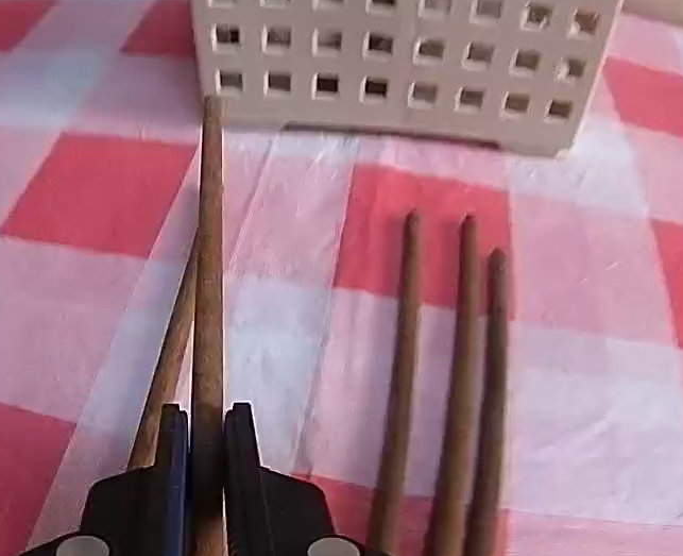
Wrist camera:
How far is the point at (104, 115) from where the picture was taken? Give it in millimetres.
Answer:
240 mm
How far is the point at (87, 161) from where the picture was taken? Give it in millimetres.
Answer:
222 mm
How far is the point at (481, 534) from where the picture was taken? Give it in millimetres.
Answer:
146 mm
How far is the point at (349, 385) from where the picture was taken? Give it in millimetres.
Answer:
173 mm
